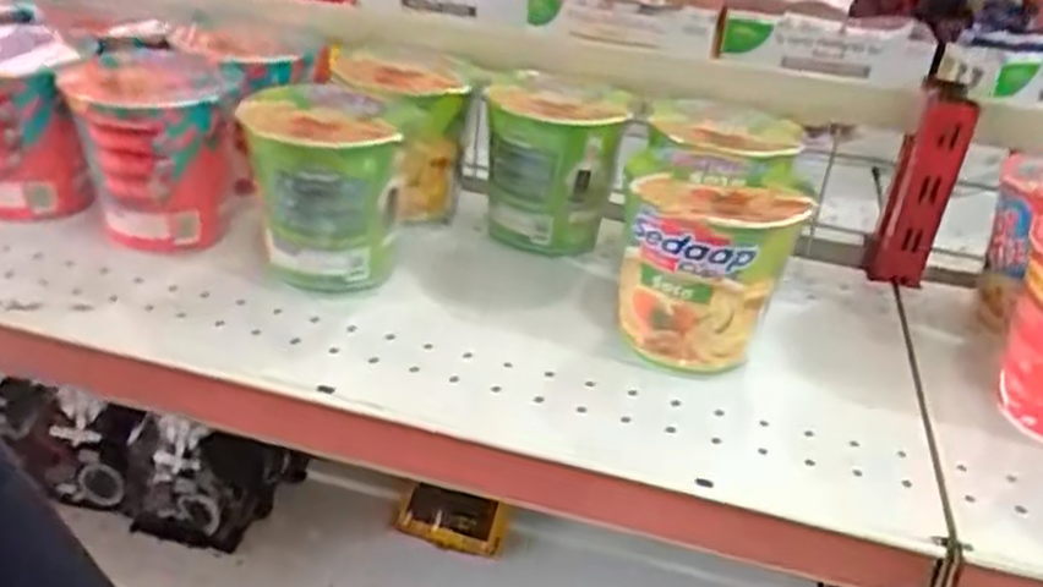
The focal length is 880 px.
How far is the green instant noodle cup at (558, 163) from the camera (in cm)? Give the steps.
Opposite edges: (548, 75), (550, 256)
Actual size ≈ 13.0 cm
Size in pixels = sqrt((550 - 548)^2 + (256 - 75)^2) = 181 px
Depth = focal length * actual size / size in pixels = 880 * 13.0 / 181 = 63.2 cm
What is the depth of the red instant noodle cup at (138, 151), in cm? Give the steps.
Opposite edges: (149, 48), (149, 250)
Actual size ≈ 13.5 cm
Size in pixels = 250 - 48 = 202 px
Depth = focal length * actual size / size in pixels = 880 * 13.5 / 202 = 58.8 cm
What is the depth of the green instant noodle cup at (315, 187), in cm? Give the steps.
Opposite edges: (329, 84), (329, 293)
Actual size ≈ 13.2 cm
Size in pixels = 293 - 84 = 209 px
Depth = focal length * actual size / size in pixels = 880 * 13.2 / 209 = 55.6 cm
